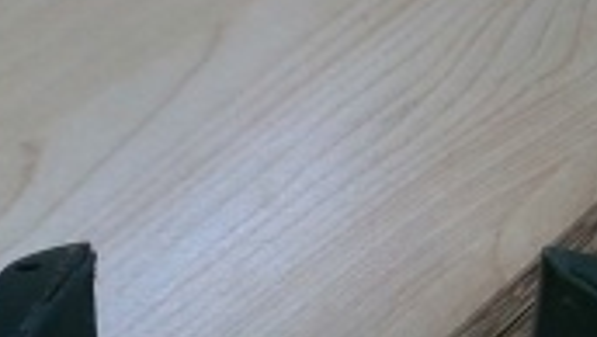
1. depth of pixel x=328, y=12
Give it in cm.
23.0
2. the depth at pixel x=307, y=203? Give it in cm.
18.9
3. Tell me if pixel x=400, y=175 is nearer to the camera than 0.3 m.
Yes.
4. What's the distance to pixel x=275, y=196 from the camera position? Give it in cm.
18.9
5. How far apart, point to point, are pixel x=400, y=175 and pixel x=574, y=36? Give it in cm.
8.1
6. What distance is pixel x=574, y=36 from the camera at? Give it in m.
0.240
